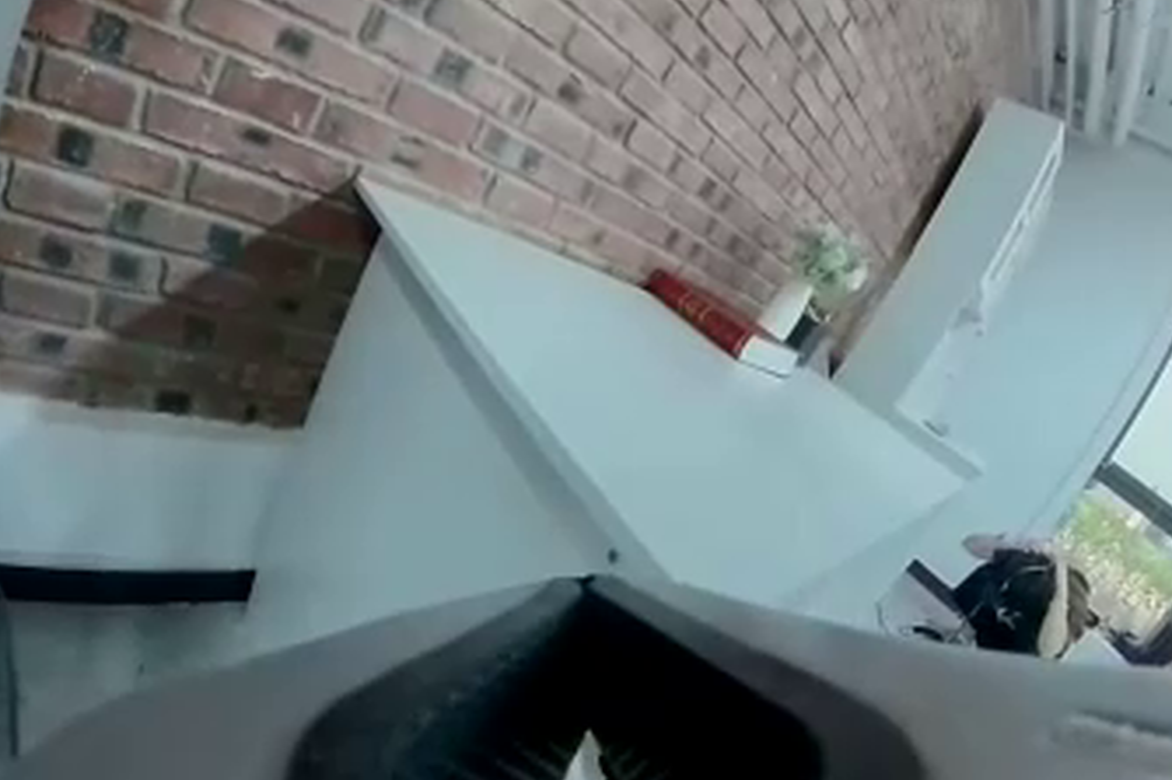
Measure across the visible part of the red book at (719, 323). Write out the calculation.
Real span ≈ 30.8 cm
Endpoints: (648, 276), (788, 369)
Apparent span = √((788 − 648)² + (369 − 276)²) = 168 px
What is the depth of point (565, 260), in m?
0.838
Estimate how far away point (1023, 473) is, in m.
2.107
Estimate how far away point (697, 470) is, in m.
0.342
